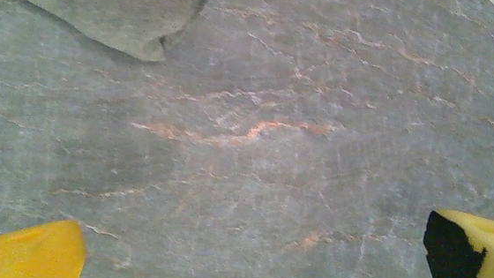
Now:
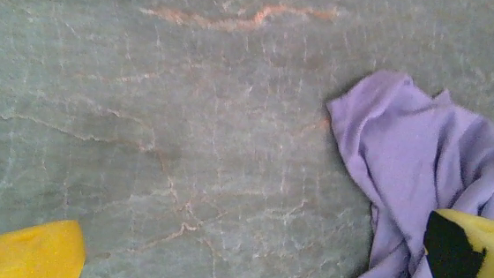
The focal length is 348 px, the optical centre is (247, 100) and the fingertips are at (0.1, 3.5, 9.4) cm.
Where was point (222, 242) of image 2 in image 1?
out of view
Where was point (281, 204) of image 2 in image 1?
out of view
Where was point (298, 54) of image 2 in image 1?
[288, 170]
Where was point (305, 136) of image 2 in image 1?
[285, 253]
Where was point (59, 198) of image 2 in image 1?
out of view
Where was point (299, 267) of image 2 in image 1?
out of view
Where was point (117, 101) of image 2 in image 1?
[98, 216]
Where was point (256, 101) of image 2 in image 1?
[239, 217]
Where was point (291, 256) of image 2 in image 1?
out of view
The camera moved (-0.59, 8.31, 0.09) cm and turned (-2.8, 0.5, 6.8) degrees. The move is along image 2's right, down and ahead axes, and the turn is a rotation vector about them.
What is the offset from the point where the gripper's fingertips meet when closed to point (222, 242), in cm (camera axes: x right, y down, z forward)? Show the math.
In image 1: out of view, so can't triangulate
Depth by eye ≈ 27.4 cm
Right of the camera = (x - centre x) · depth / focal length = (222 - 247) · 27.4 / 348 = -2.0 cm
Down from the camera = (y - centre y) · depth / focal length = (242 - 100) · 27.4 / 348 = 11.2 cm
From the fingertips = (right, down, depth) - fingertips = (-2.0, 11.2, 27.4) - (0.1, 3.5, 9.4) = (-2.1, 7.7, 18.0) cm
Between the fingers? no
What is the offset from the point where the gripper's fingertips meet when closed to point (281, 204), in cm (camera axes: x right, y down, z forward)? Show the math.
In image 1: out of view, so can't triangulate
Depth by eye ≈ 29.5 cm
Right of the camera = (x - centre x) · depth / focal length = (281 - 247) · 29.5 / 348 = 2.9 cm
Down from the camera = (y - centre y) · depth / focal length = (204 - 100) · 29.5 / 348 = 8.8 cm
From the fingertips = (right, down, depth) - fingertips = (2.9, 8.8, 29.5) - (0.1, 3.5, 9.4) = (2.8, 5.3, 20.1) cm
Between the fingers? no
